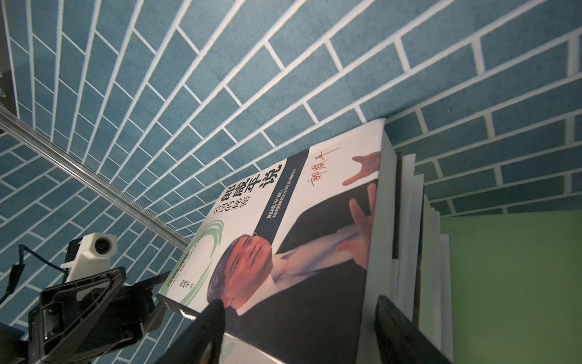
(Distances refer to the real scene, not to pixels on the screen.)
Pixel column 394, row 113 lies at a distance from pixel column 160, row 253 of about 83.9 cm.
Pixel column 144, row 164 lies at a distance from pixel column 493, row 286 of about 67.6 cm.
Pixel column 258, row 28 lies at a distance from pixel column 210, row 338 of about 29.4 cm.
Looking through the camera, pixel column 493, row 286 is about 18.4 cm away.
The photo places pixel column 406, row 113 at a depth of 26.9 cm.
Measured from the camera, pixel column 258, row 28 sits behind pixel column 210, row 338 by 17.2 cm.
